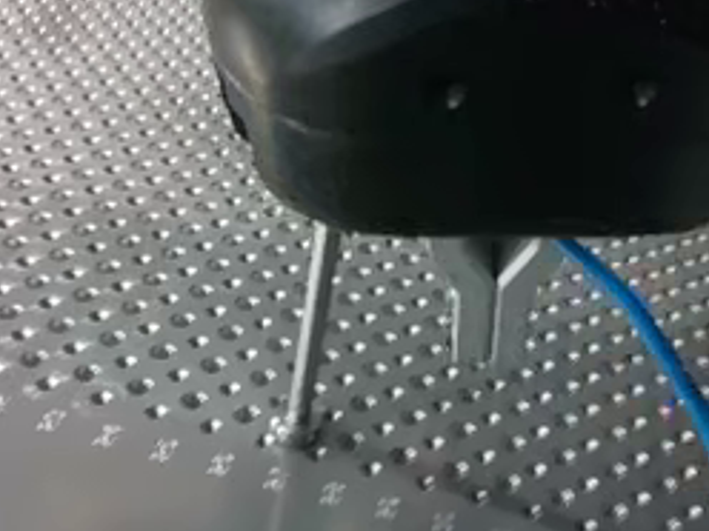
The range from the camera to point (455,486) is 30.7 cm.
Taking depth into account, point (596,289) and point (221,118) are 22.5 cm apart.
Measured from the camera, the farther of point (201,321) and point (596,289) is point (596,289).
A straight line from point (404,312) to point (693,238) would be 19.1 cm long.
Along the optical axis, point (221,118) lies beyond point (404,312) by 11.1 cm.
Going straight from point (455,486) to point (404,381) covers 5.4 cm.
